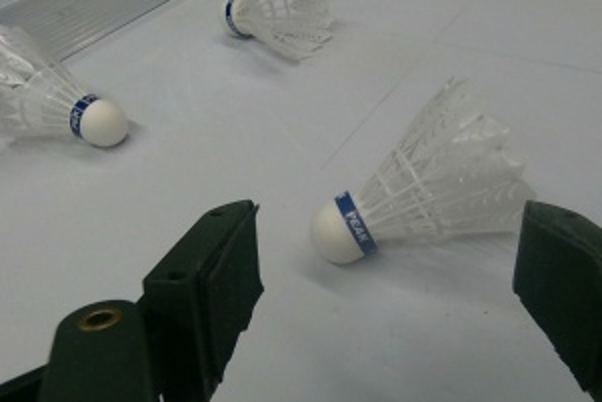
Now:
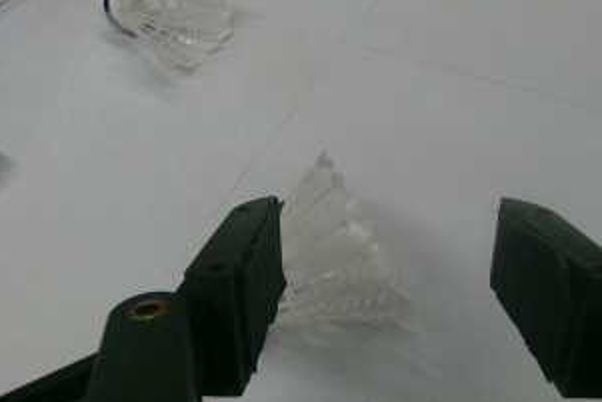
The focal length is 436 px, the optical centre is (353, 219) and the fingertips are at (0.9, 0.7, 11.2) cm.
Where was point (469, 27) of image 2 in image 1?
[547, 29]
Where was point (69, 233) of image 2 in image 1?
[193, 179]
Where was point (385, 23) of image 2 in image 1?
[470, 27]
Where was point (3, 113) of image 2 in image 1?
[134, 93]
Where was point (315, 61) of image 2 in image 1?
[408, 55]
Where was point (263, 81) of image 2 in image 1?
[362, 69]
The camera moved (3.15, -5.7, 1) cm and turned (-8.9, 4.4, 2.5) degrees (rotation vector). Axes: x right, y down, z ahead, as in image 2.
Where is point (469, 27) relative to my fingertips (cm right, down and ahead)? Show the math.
Match in image 1: (547, 29)
Lens distortion: small
Corrected for the turn = (547, 29) rotated by (8.9, -4.4, -2.5) degrees = (512, -59)
Shift in y = -59 − 27 = -86 px
Pixels from centre = -59 − 219 = -278 px
Depth = (focal length × move down − pixels from centre × move ahead) / shift = (436 × (-5.7) − (-278) × 1) / (-86) = (-2485.2 − (-278)) / (-86) = -2207.2 / (-86) = 25.7 cm
Right of the camera = (x − centre x) × depth / focal length = (469 − 353) × 25.7 / 436 = 6.8 cm
Down from the camera = (y − centre y) × depth / focal length = (27 − 219) × 25.7 / 436 = -11.3 cm
From the fingertips = (right, down, depth) − fingertips = (6.8, -11.3, 25.7) − (0.9, 0.7, 11.2) = (5.9, -12.0, 14.5) cm
Between the fingers? no
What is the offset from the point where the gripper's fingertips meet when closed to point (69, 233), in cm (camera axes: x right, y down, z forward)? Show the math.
Match in image 1: (193, 179)
Lens distortion: small
Corrected for the turn = (193, 179) rotated by (8.9, -4.4, -2.5) degrees = (146, 115)
Shift in y = 115 − 233 = -118 px
Pixels from centre = 115 − 219 = -104 px
Depth = (focal length × move down − pixels from centre × move ahead) / shift = (436 × (-5.7) − (-104) × 1) / (-118) = (-2485.2 − (-104)) / (-118) = -2381.2 / (-118) = 20.2 cm
Right of the camera ≈ -13.3 cm
Down from the camera ≈ 0.6 cm
From the fingertips = (right, down, depth) − fingertips = (-13.3, 0.6, 20.2) − (0.9, 0.7, 11.2) = (-14.2, -0.1, 9.0) cm
Between the fingers? no
